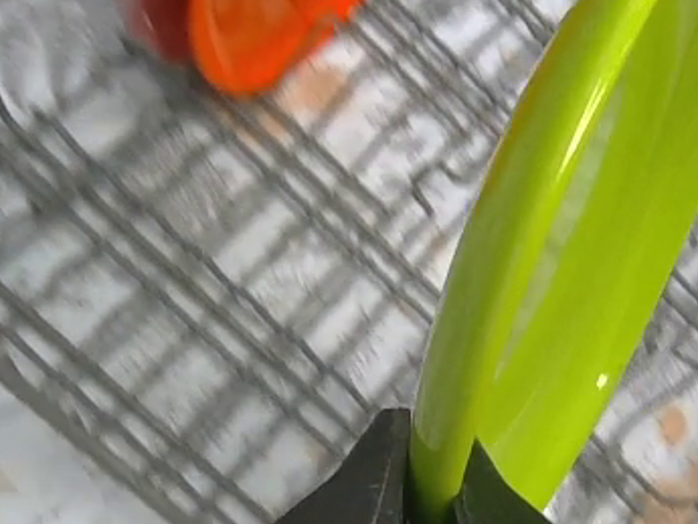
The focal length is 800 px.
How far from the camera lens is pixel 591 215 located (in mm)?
181

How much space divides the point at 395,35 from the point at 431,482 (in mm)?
380

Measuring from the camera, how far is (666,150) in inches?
7.53

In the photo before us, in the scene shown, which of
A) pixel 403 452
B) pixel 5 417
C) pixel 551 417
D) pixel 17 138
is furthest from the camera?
pixel 17 138

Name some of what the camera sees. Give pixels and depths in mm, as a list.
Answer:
- dish rack (3, 361): 350 mm
- lime plate (609, 189): 183 mm

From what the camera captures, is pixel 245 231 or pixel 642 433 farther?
pixel 642 433

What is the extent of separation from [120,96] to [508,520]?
353 millimetres

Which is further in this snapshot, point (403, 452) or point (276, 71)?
point (276, 71)

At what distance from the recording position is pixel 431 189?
0.436 metres

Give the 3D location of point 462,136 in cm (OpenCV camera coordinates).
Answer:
(6.5, -7.0, 45.1)

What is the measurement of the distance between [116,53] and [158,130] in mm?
43

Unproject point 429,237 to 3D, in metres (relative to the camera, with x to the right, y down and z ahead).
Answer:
(0.044, -0.013, 0.426)

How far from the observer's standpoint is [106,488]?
34.6 cm

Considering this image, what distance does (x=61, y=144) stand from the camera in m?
0.385

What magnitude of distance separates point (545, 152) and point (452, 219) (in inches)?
13.23

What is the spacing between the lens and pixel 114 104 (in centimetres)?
39.9

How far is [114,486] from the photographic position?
1.138 ft

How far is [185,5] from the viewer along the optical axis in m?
0.333
